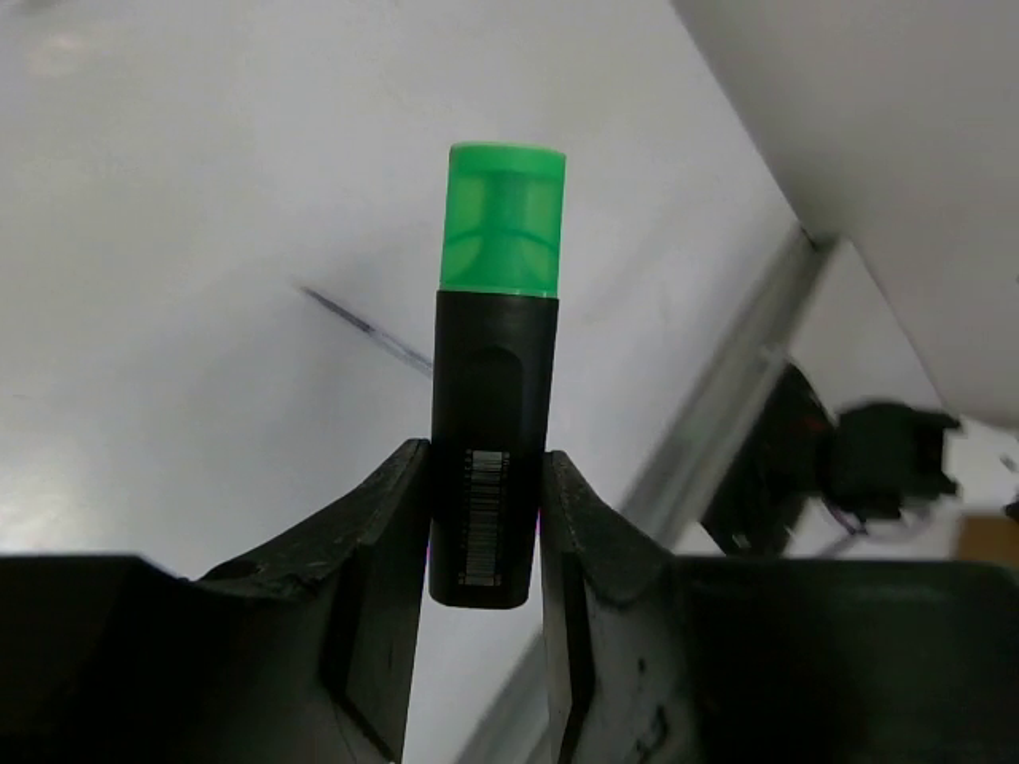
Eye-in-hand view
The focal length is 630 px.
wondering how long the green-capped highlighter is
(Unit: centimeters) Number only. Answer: 10.4
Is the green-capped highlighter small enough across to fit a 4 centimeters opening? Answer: yep
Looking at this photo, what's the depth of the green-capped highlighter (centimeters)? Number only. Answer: 13.6
